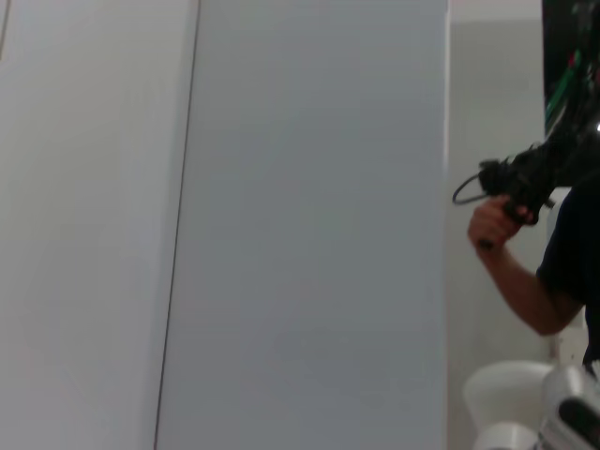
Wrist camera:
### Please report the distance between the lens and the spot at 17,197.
21.4 inches.

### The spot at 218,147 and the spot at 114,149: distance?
7.7 inches.

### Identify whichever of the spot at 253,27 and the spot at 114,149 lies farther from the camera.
The spot at 253,27.

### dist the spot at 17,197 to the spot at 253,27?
19.0 inches.

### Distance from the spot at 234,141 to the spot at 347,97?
7.1 inches.

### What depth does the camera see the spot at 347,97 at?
32.8 inches.

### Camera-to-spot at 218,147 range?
34.0 inches.

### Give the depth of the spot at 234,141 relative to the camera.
33.9 inches.

